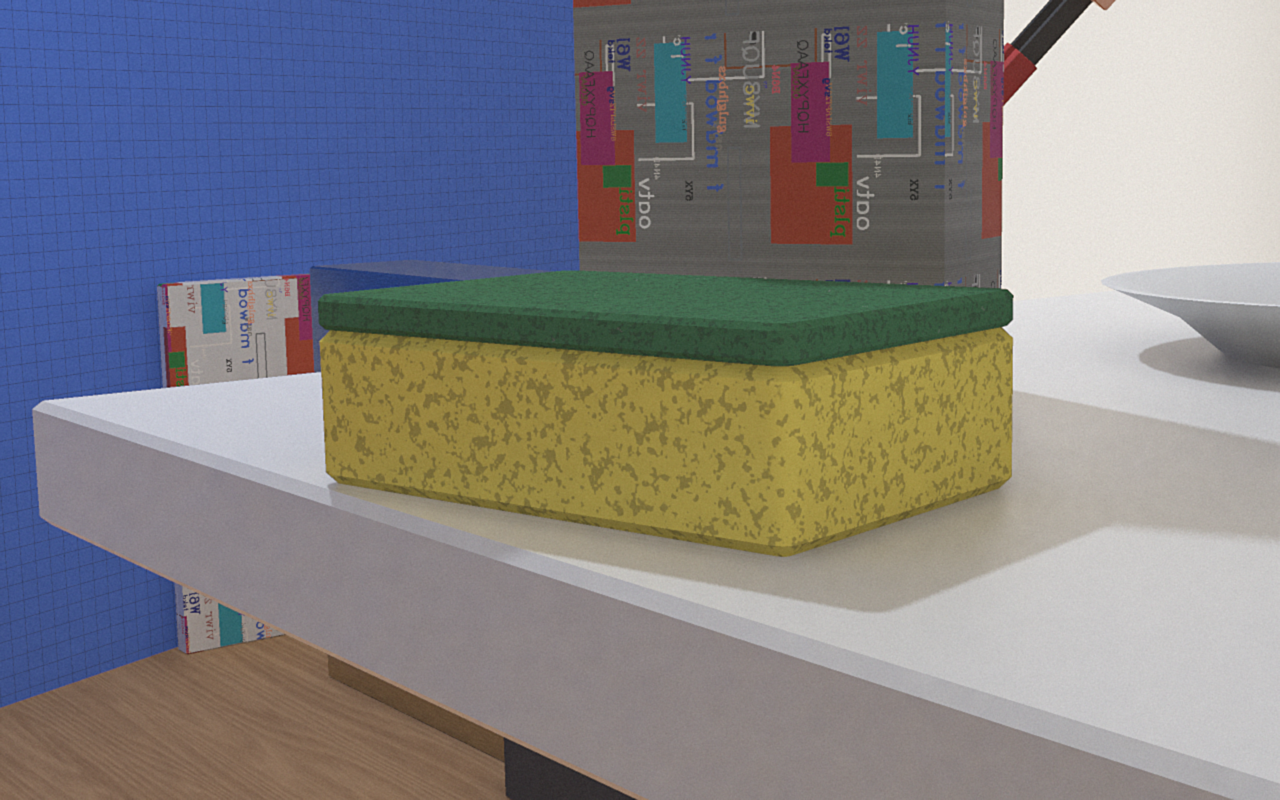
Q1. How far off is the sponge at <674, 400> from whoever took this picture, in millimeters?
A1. around 254 millimetres

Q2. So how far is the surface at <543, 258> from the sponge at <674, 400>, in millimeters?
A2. around 4305 millimetres

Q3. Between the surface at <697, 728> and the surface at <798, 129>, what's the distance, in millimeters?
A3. around 192 millimetres

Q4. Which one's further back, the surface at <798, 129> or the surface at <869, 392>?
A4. the surface at <798, 129>

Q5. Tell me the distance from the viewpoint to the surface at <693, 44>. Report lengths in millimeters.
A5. around 395 millimetres

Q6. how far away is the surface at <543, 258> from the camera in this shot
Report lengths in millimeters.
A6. around 4537 millimetres

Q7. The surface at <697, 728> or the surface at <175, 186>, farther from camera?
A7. the surface at <175, 186>

